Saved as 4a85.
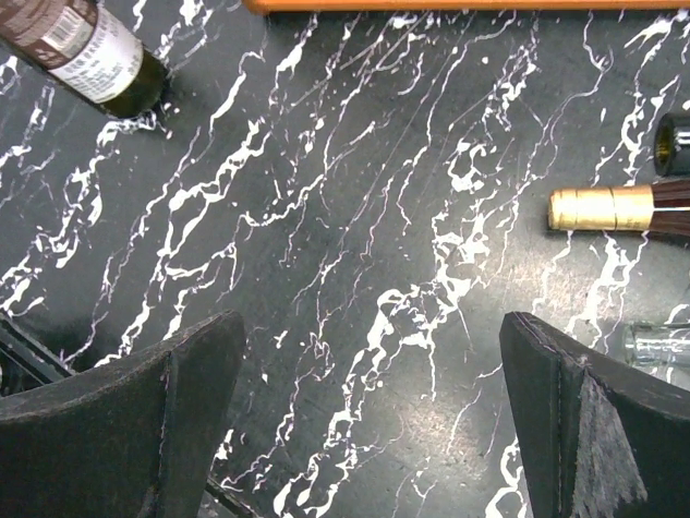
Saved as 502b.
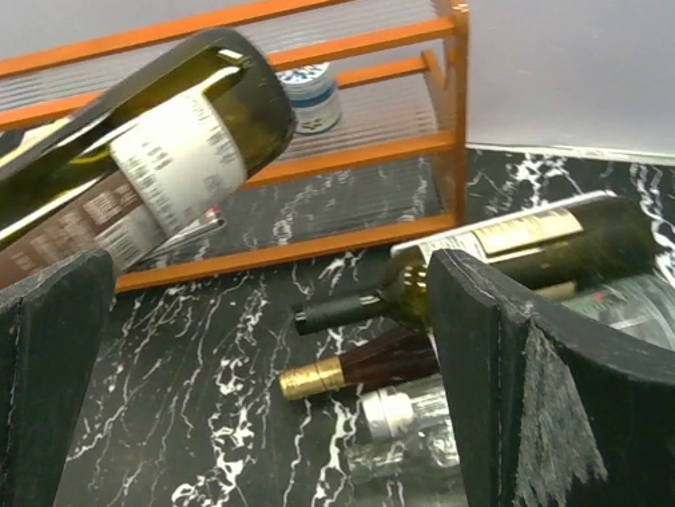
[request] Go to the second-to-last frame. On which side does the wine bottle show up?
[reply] Left.
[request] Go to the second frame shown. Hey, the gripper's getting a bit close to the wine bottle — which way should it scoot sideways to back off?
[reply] Right.
